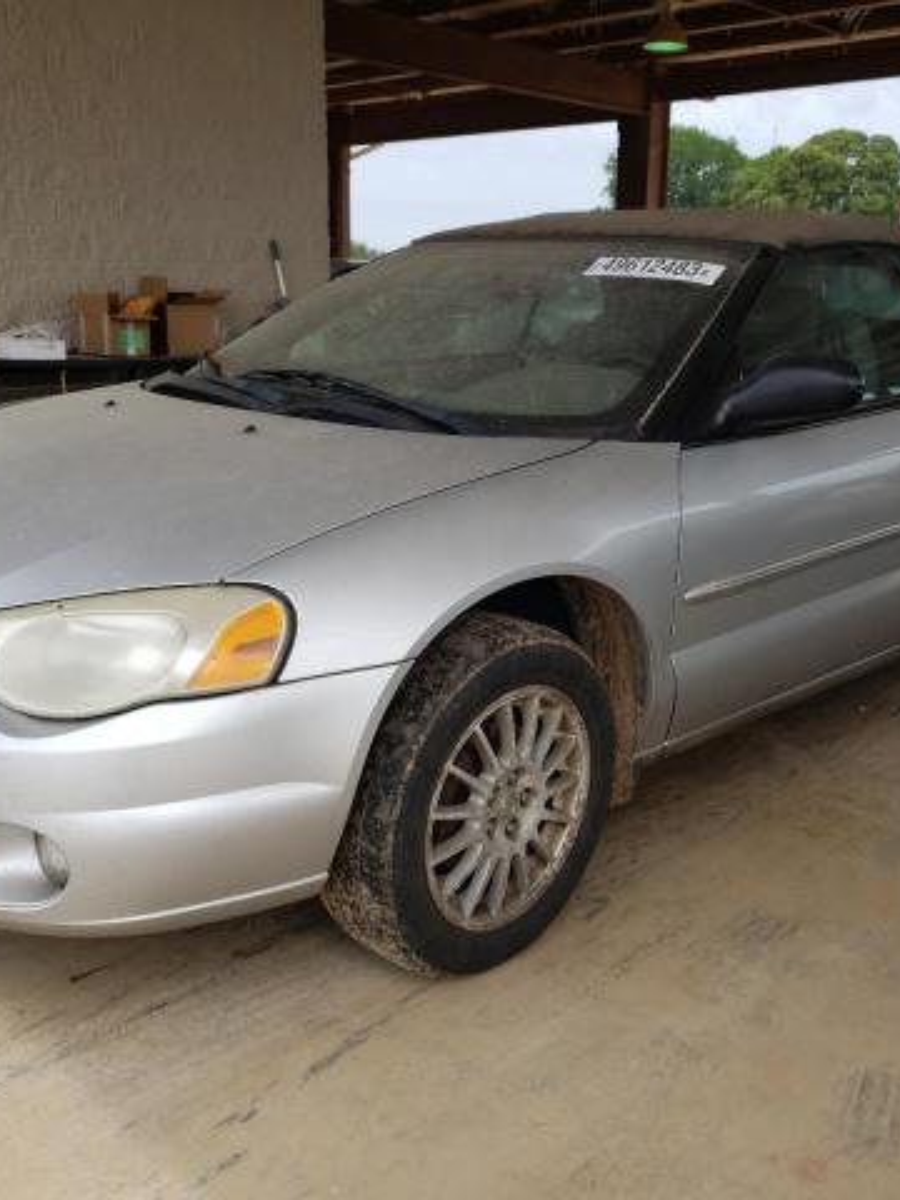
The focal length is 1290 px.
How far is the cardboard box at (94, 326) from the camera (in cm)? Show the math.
Endpoints: (92, 291), (92, 355)
Actual span: about 30.2 cm
Span in the image = 355 - 291 = 64 px
Distance = focal length * actual span / span in the image = 1290 * 30.2 / 64 = 608.7 cm
